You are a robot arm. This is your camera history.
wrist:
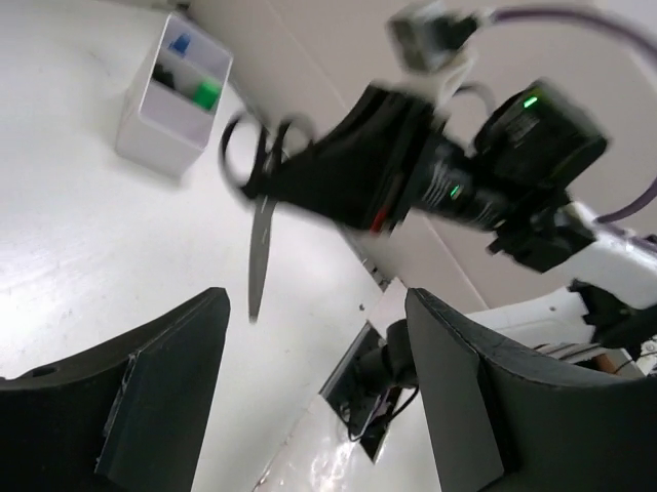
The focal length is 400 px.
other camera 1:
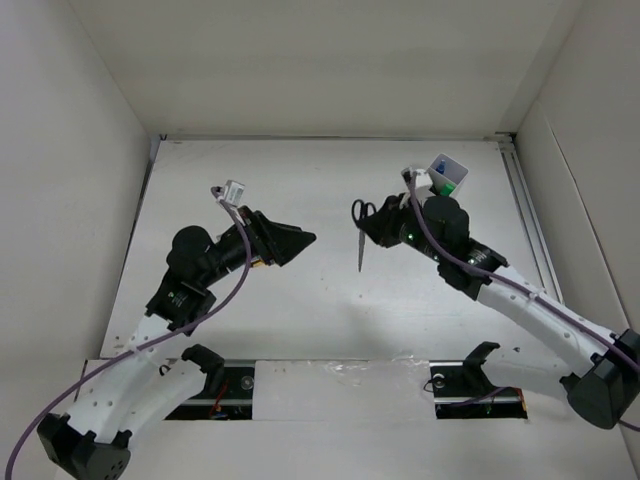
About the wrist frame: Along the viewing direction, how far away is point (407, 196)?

~270 millimeters

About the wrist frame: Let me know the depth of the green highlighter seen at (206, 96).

~547 millimeters

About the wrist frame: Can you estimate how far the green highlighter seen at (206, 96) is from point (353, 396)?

~477 millimeters

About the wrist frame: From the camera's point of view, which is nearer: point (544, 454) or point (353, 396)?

Point (544, 454)

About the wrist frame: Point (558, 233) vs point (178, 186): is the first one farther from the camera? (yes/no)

No

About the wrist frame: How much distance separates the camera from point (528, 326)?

~492 millimeters

